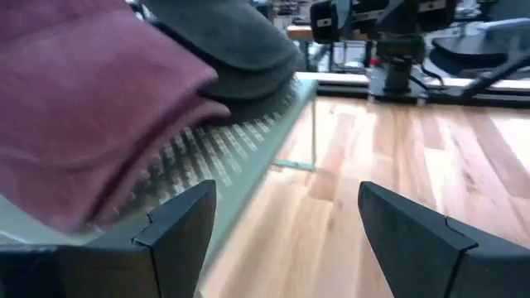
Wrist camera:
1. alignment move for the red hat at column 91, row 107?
11.4 centimeters to the left and 2.6 centimeters up.
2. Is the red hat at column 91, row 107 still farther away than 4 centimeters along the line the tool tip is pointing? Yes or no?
yes
